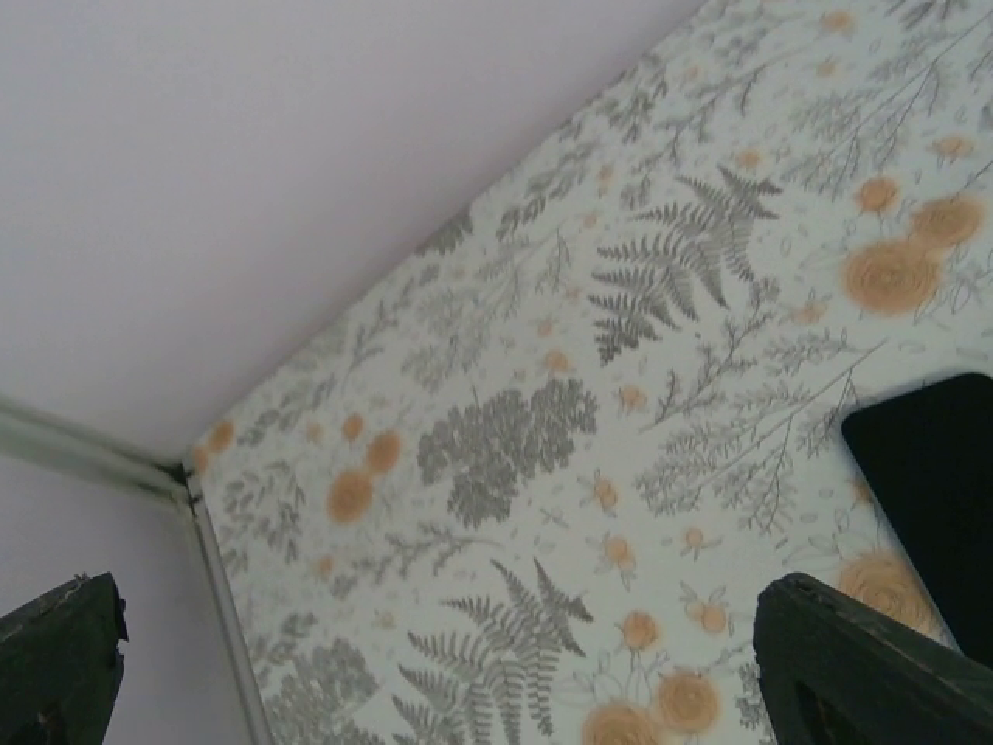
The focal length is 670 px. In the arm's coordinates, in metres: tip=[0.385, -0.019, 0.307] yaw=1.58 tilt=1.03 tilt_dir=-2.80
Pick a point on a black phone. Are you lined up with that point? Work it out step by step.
Black phone: at (976, 497)
Where the gripper would land, going straight down: (739, 704)
Error right in the image ≈ 0.120 m
Error up in the image ≈ 0.080 m
Image right, in the arm's axes = (cos(yaw), sin(yaw)) = (cos(1.58), sin(1.58)) = (-0.009, 1.000)
Image up, in the arm's axes = (-sin(yaw), cos(yaw)) = (-1.000, -0.009)
Move = error right × image right + error up × image up = 0.120 × (-0.009, 1.000) + 0.080 × (-1.000, -0.009) = (-0.081, 0.119) m
Goal = tip + move = (0.385, -0.019) + (-0.081, 0.119) = (0.304, 0.100) m
Length of the move = √((-0.081)² + 0.119²) = 0.144 m
Lined up (within 0.02 m)? 0.144 ≥ 0.02, so no
